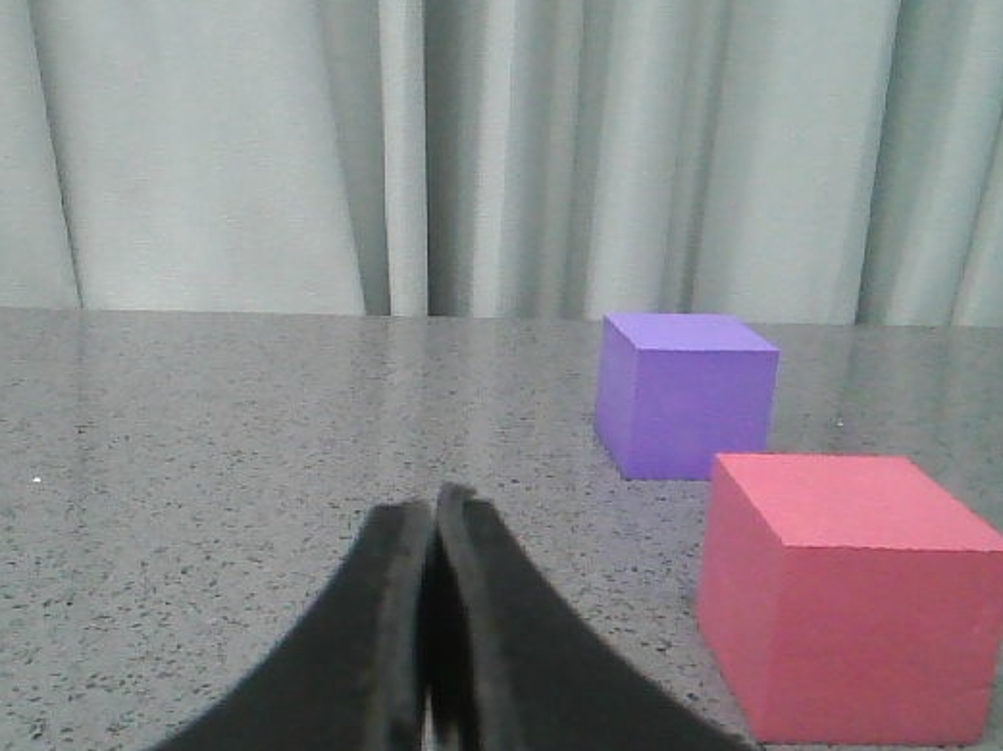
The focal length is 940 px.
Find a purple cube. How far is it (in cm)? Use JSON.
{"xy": [686, 391], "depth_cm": 40.1}
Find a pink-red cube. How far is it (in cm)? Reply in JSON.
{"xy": [853, 597], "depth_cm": 24.1}
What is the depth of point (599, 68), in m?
0.645
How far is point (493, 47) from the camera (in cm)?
61.8
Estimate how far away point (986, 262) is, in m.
0.670
